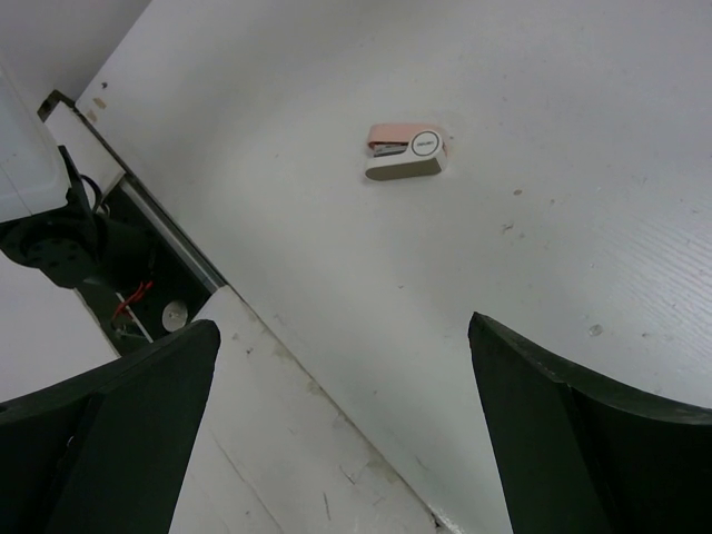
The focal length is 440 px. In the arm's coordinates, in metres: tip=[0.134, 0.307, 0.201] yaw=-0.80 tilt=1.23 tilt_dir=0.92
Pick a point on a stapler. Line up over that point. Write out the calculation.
Stapler: at (408, 150)
Where the gripper would land: (451, 371)
Offset right in the picture ~ -0.012 m
Offset up in the picture ~ 0.160 m
Picture right, in the arm's axes = (cos(yaw), sin(yaw)) = (cos(-0.80), sin(-0.80)) = (0.697, -0.717)
Picture up, in the arm's axes = (-sin(yaw), cos(yaw)) = (0.717, 0.697)
Move = offset right * picture right + offset up * picture up = -0.012 * (0.697, -0.717) + 0.160 * (0.717, 0.697) = (0.106, 0.120) m
Goal = tip + move = (0.134, 0.307) + (0.106, 0.120) = (0.240, 0.427) m
Length of the move = sqrt(0.106**2 + 0.120**2) = 0.160 m
Lined up before moving (within 0.02 m)? 0.160 >= 0.02, so no
